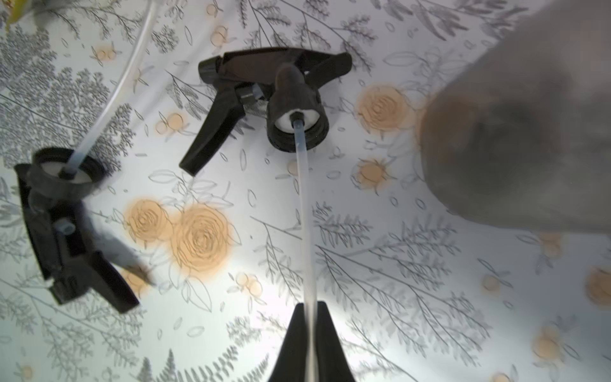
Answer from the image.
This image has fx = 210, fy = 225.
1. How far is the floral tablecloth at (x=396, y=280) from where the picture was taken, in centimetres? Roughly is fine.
About 13 centimetres from the camera.
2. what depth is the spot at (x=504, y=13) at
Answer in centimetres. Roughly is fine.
It's roughly 13 centimetres from the lens.
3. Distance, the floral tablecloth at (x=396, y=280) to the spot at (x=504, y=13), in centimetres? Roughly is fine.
About 16 centimetres apart.
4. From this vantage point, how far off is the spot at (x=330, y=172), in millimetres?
About 135 millimetres.
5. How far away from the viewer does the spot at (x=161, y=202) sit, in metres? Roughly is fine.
Maybe 0.15 metres.
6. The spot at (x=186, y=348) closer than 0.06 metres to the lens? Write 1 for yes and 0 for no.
0
